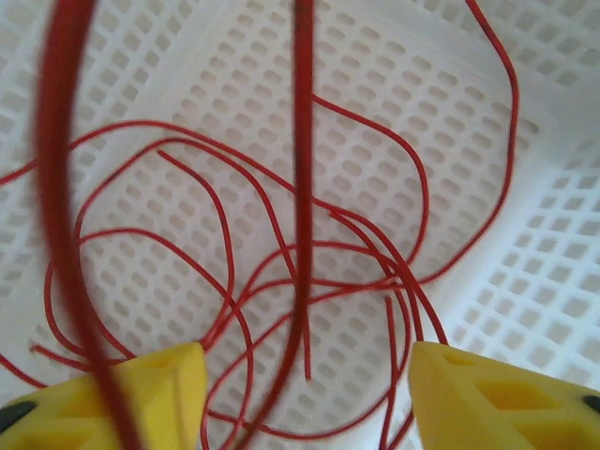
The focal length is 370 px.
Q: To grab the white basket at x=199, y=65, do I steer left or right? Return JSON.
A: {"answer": "left"}
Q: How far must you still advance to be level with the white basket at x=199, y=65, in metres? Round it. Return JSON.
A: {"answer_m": 0.15}
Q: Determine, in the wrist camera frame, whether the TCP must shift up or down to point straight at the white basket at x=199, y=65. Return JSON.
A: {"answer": "up"}
